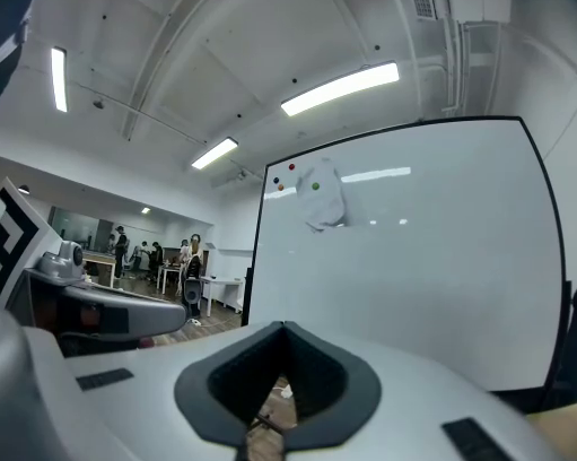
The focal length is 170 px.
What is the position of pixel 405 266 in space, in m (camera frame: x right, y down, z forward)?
(0.352, 0.104, 0.452)

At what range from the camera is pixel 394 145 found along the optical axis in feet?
1.79

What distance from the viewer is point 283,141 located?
271.7 cm

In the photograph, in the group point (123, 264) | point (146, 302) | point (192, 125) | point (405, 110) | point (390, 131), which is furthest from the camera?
point (123, 264)

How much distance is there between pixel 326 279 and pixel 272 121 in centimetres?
253.4

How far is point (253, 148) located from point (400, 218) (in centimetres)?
299.6

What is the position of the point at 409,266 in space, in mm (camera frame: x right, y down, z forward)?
(361, 103, 446)

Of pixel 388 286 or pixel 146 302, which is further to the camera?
pixel 388 286

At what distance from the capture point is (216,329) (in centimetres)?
239.2

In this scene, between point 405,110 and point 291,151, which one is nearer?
point 405,110

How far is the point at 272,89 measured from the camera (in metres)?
1.88

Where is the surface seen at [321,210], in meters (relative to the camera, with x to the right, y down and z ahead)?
(0.128, -0.077, 0.659)

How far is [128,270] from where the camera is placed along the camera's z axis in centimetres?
382.9

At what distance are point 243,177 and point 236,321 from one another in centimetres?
295.5

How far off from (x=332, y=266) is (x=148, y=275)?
5699 millimetres

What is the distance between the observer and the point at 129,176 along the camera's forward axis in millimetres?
2520

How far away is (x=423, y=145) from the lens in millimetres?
482

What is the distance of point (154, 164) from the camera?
2.90m

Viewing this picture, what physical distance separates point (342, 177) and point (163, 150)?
3.95m

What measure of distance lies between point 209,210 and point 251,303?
377.7 cm

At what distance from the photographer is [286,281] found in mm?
681

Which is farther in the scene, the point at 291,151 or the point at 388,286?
the point at 291,151

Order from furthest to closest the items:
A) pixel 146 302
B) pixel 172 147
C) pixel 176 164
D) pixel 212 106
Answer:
pixel 176 164
pixel 172 147
pixel 212 106
pixel 146 302
